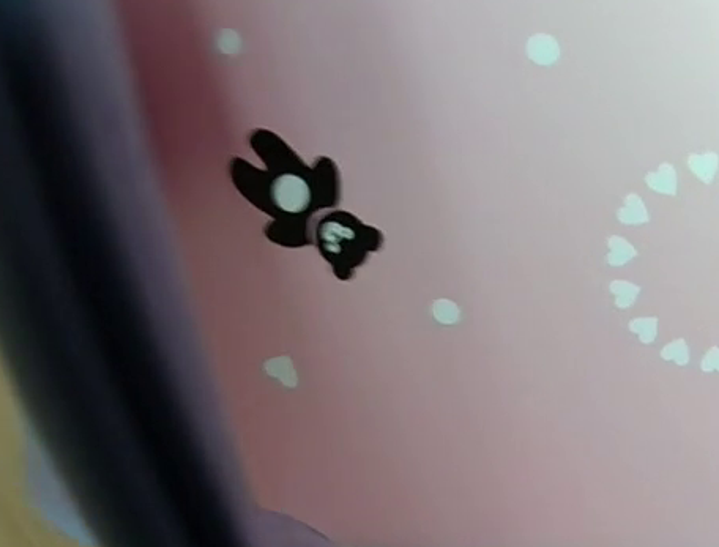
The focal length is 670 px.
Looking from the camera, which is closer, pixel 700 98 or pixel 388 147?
pixel 700 98

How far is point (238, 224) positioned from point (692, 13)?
412mm

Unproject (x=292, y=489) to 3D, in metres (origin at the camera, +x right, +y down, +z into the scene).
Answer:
(-0.073, 0.233, 0.694)

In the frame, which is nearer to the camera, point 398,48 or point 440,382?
point 398,48

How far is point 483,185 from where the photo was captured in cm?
48.5

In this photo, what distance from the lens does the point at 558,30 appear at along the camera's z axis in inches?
16.50

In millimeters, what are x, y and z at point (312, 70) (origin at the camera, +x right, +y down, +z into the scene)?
(-35, -159, 501)

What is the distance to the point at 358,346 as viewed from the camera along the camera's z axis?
586 mm

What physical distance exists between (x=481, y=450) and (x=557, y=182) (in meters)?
0.25

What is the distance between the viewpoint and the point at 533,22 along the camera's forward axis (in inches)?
16.66

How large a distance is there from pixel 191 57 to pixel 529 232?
313 millimetres

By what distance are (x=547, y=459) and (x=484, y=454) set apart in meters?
0.06

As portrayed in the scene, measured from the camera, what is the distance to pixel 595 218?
0.46 meters

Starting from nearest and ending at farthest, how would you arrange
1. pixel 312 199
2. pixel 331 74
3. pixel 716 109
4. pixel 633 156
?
1. pixel 716 109
2. pixel 633 156
3. pixel 331 74
4. pixel 312 199

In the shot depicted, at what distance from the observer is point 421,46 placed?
0.46 metres

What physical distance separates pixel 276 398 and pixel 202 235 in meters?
0.18

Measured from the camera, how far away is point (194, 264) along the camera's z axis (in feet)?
2.04

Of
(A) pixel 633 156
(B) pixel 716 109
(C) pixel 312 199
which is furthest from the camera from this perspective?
(C) pixel 312 199

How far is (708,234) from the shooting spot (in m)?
0.43

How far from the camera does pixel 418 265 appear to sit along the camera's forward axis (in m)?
0.53

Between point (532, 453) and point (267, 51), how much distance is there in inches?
16.01

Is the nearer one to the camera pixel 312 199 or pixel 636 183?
pixel 636 183

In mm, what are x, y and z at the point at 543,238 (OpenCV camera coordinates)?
(136, -27, 482)
